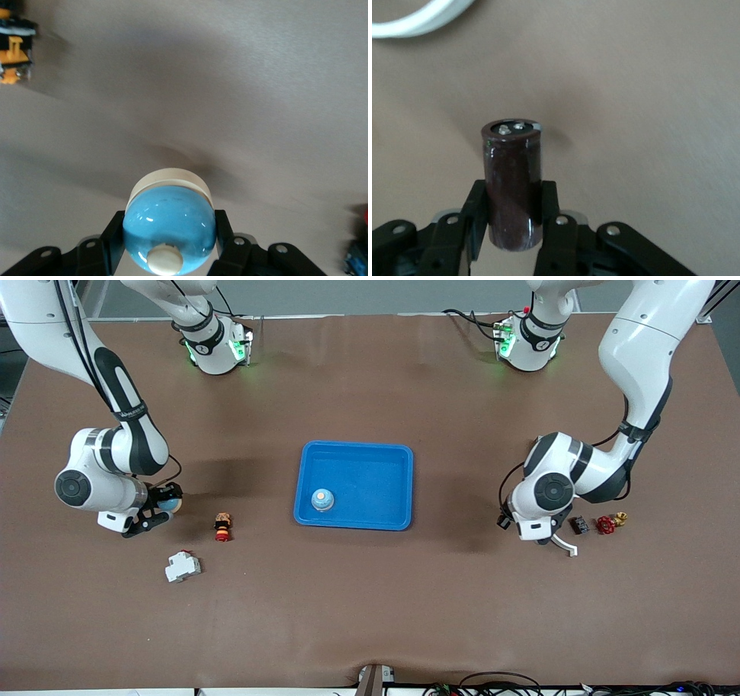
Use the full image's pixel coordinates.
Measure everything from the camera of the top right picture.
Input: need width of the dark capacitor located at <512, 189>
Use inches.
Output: Approximately 1.0 in
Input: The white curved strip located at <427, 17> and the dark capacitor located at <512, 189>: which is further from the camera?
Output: The white curved strip
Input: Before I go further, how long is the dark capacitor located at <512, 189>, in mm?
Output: Approximately 65 mm
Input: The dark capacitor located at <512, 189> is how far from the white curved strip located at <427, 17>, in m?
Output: Approximately 0.106 m
